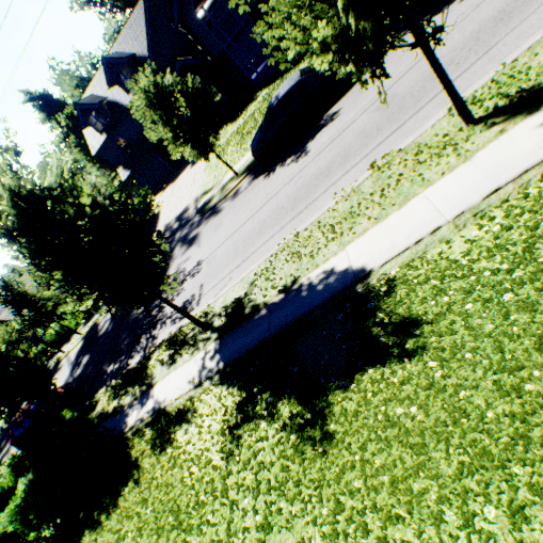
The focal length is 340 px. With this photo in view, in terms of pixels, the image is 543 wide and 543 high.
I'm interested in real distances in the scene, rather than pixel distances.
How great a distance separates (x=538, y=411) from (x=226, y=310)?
7483 millimetres

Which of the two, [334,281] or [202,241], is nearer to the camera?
[334,281]

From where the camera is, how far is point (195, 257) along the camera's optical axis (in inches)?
615

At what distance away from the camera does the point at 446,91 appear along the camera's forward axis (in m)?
6.54

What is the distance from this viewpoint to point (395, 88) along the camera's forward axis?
35.4 ft

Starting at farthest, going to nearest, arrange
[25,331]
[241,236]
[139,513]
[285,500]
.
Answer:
[25,331], [241,236], [139,513], [285,500]

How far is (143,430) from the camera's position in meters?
9.00

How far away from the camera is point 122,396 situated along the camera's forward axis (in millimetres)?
11419

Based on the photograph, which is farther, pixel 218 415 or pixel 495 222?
pixel 218 415

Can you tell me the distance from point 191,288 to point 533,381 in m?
11.7

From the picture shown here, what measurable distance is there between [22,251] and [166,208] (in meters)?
22.0

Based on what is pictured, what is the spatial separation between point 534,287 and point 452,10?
11.2 m

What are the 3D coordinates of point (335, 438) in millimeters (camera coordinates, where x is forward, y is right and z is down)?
(4360, 827, 2196)

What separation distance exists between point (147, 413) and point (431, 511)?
8.27m

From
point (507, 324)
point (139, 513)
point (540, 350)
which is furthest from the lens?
point (139, 513)

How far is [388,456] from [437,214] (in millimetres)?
4057

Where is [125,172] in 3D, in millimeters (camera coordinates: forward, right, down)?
(35381, -15159, -10137)

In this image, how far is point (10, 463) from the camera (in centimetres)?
1026

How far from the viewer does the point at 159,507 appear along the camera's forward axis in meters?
6.11

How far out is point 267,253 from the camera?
1035 centimetres

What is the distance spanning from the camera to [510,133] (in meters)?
5.98

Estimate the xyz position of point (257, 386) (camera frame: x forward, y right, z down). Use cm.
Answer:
(662, -29, 229)

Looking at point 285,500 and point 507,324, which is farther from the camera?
point 285,500
